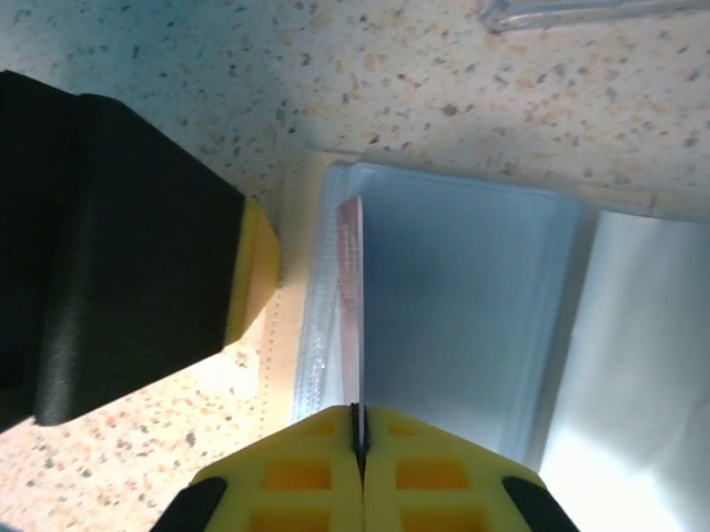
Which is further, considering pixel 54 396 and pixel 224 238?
pixel 224 238

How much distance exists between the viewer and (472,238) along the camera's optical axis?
12.3 cm

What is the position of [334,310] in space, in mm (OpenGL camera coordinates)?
(-7, -13, -136)

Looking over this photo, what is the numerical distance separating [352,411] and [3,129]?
7.7cm

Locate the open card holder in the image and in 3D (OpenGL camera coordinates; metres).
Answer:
(466,299), at (0.031, -0.008, -0.123)

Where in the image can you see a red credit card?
(351, 299)

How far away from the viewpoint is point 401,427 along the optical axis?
0.263 feet

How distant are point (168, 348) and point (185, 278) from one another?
1.5 cm

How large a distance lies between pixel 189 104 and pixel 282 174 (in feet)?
0.129

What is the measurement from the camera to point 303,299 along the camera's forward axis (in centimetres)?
13.8

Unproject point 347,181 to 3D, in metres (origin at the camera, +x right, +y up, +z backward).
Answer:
(-0.003, 0.027, -0.131)

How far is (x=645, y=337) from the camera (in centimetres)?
11.9

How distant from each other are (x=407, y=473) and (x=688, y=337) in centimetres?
9.5

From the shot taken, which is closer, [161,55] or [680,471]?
[680,471]

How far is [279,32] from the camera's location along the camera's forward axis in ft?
0.432

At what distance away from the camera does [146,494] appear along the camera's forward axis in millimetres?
158

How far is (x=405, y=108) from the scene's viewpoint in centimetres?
12.6

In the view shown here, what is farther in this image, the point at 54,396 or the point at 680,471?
the point at 680,471

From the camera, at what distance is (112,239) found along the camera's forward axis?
7.6 centimetres
